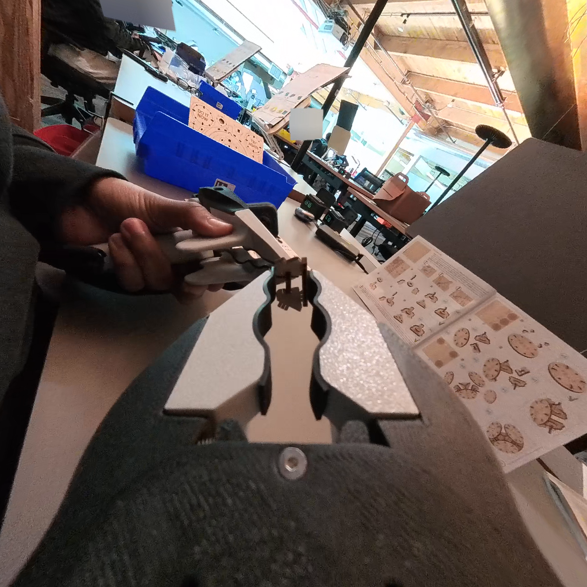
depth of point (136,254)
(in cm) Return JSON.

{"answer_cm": 18.0}

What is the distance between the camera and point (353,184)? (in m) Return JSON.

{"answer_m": 2.427}

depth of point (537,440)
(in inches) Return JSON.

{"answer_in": 12.0}

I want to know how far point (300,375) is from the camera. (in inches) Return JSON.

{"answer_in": 10.2}

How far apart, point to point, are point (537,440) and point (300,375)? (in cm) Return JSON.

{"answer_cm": 31.2}

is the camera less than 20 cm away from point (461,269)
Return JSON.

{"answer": false}

